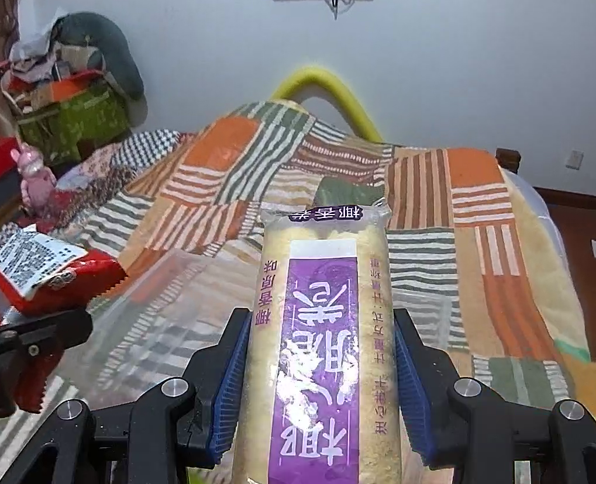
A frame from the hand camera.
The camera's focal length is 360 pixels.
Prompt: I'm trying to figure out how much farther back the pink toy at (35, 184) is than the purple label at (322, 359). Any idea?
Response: approx. 80.0 cm

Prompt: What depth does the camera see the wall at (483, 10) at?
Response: approx. 107.3 cm

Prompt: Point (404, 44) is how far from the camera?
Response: approx. 125.4 cm

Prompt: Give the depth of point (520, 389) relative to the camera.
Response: approx. 22.7 cm

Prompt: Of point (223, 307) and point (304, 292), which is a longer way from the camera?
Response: point (223, 307)

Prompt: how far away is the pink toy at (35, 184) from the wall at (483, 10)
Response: approx. 171.6 cm

